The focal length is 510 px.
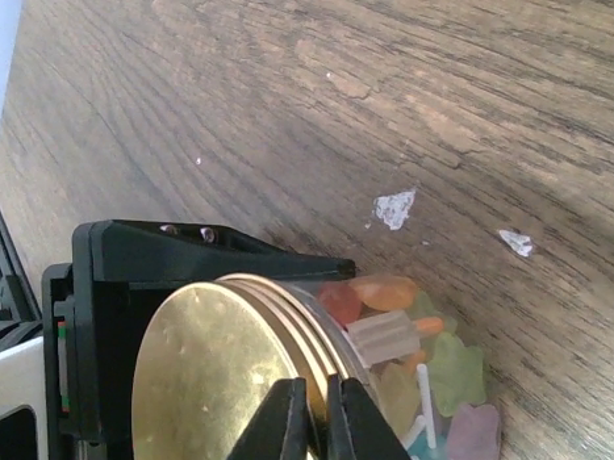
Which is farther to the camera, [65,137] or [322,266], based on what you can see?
[65,137]

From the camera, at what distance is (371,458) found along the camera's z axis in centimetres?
6.4

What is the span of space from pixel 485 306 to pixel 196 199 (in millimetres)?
158

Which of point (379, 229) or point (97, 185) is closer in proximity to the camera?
point (379, 229)

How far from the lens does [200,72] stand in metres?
0.26

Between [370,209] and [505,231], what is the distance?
0.05 metres

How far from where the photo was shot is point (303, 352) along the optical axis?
10.2 centimetres

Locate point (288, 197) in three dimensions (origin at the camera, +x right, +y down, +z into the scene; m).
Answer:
(-0.007, -0.013, 0.206)

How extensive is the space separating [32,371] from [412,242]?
131 millimetres

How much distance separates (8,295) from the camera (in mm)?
462

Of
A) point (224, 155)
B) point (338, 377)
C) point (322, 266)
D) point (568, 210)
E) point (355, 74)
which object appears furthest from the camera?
point (224, 155)

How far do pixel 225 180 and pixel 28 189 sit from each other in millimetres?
313

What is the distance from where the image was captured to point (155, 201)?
0.29m

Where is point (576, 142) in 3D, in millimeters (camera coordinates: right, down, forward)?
(68, -22, 128)

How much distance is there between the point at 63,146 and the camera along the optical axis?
0.40 meters

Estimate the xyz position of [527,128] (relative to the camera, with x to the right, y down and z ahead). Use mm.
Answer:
(59, -27, 137)

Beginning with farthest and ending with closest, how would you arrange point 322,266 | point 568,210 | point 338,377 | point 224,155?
1. point 224,155
2. point 322,266
3. point 568,210
4. point 338,377

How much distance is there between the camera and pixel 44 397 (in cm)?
17.0

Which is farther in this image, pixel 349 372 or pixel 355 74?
pixel 355 74

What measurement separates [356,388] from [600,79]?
9.8 cm

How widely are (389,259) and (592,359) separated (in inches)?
2.58

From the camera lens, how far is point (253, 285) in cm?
12.0

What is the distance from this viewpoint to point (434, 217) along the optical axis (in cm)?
15.7
